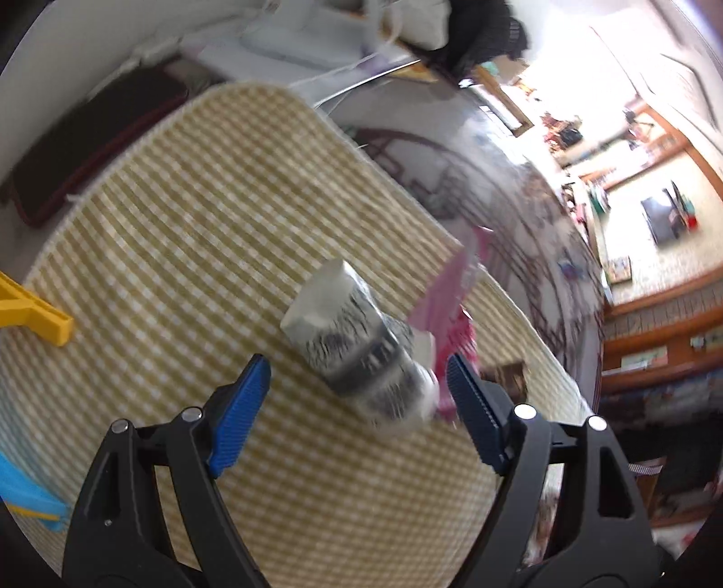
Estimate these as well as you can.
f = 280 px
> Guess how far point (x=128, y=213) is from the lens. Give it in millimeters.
120 millimeters.
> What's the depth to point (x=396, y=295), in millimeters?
193 millimeters.
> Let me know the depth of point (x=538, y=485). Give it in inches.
1.6 inches.
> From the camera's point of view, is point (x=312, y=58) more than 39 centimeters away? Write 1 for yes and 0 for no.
0
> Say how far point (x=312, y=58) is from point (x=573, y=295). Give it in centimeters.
51.6 centimeters.
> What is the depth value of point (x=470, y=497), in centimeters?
17.5 centimeters.
